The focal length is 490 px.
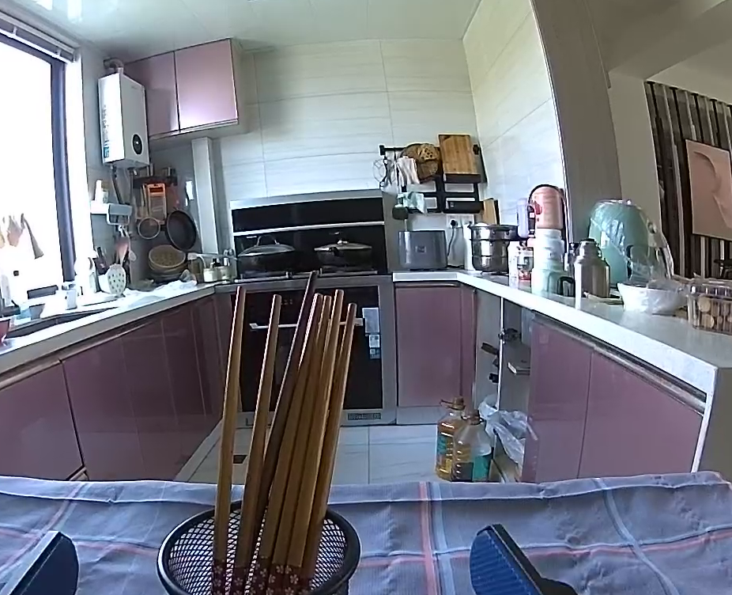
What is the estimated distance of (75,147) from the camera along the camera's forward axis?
2.092 meters

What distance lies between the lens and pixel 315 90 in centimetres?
283.8

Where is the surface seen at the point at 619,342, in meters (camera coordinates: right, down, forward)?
(0.471, 0.057, 0.808)

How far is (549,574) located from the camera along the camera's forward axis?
0.275 m

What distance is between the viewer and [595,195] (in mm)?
1701

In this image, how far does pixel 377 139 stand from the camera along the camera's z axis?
2.877 m

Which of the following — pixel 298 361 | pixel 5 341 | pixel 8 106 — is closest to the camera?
pixel 298 361

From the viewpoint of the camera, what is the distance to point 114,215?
2267 millimetres

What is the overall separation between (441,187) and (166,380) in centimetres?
193.9

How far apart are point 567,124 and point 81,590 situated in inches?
76.48

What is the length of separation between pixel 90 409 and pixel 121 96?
1.884m

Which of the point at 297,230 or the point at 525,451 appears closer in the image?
the point at 525,451

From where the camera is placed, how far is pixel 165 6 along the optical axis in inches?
78.41

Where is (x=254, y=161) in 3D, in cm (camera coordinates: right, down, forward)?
(-65.1, -85.6, 287.4)

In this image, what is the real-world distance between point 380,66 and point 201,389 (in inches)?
86.84

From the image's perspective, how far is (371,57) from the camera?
2.821 m

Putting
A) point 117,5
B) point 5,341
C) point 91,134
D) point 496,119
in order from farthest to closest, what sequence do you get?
point 496,119
point 91,134
point 117,5
point 5,341

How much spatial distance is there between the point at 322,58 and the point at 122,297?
1.895m

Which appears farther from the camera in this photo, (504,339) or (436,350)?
(436,350)

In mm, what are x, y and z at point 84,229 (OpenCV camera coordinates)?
(-1376, -404, 2134)

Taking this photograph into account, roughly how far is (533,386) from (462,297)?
1.049m

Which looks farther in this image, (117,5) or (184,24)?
(184,24)

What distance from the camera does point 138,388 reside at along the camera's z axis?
1494mm
